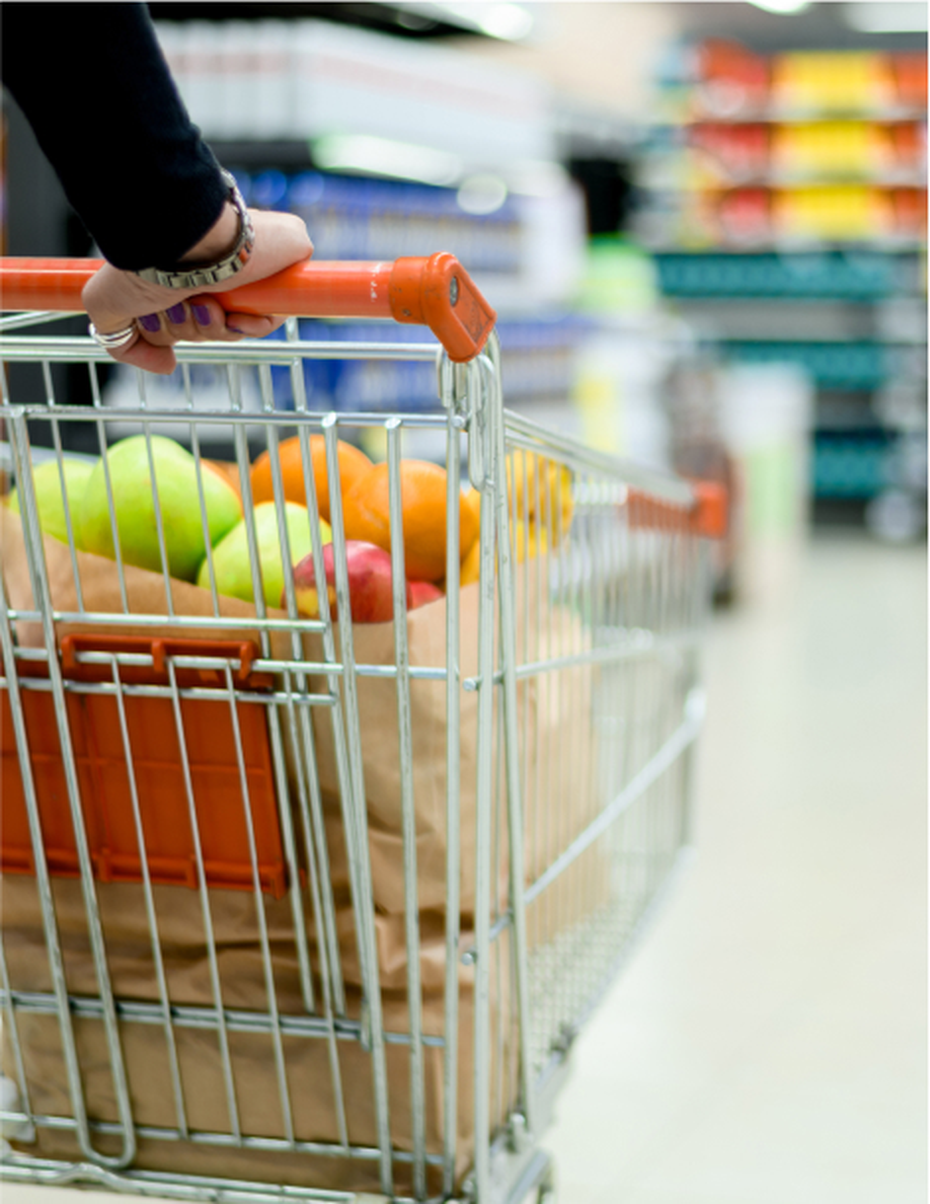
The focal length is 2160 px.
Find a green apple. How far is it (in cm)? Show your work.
Pixel: (168, 504)
Endpoints: (85, 492), (237, 522)
Apparent size = sqrt((237 - 85)^2 + (522 - 492)^2) = 155 px
Real size ≈ 8.5 cm
Distance = focal length * real size / apparent size = 2160 * 8.5 / 155 = 118.5 cm
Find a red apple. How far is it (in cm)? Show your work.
Pixel: (360, 583)
Endpoints: (295, 585), (389, 583)
Apparent size = sqrt((389 - 295)^2 + (585 - 583)^2) = 94 px
Real size ≈ 5.0 cm
Distance = focal length * real size / apparent size = 2160 * 5.0 / 94 = 114.9 cm
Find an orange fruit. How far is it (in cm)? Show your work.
Pixel: (413, 516)
Endpoints: (352, 488), (470, 547)
Apparent size = sqrt((470 - 352)^2 + (547 - 488)^2) = 132 px
Real size ≈ 7.3 cm
Distance = focal length * real size / apparent size = 2160 * 7.3 / 132 = 119.5 cm
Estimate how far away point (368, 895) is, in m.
1.132
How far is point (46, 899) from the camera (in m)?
1.177
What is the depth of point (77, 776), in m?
1.182
